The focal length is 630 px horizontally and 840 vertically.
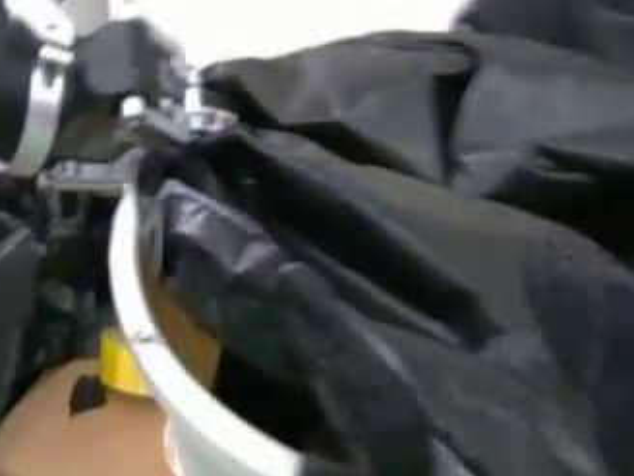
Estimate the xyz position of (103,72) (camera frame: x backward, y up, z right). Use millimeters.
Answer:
(-243, 50, -86)

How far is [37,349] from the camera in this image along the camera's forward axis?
805mm

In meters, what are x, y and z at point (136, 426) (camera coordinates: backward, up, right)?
(-0.759, -0.176, -0.226)

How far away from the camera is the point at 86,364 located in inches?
33.02

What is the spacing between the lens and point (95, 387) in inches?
31.40

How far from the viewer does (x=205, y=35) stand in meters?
0.709

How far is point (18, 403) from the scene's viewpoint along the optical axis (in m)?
0.771

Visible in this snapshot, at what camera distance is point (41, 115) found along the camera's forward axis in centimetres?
23.1

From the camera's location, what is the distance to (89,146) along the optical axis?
0.256 m

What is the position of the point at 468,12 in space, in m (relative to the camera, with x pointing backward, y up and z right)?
(-0.535, 0.136, 0.118)

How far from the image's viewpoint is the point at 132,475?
2.310 ft

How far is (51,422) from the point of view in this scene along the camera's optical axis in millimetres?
750
